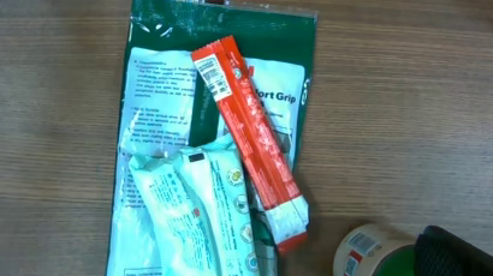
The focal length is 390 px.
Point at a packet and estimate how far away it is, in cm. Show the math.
Pixel: (191, 189)
Opposite edges: (157, 239), (248, 220)
Apparent size = √((248 − 157)² + (239 − 220)²) = 93 px
Physical size ≈ 6.1 cm
Distance = focal length × physical size / apparent size = 390 × 6.1 / 93 = 25.6 cm
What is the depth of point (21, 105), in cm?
28.8
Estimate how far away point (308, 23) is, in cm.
29.9
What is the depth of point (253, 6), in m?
0.297
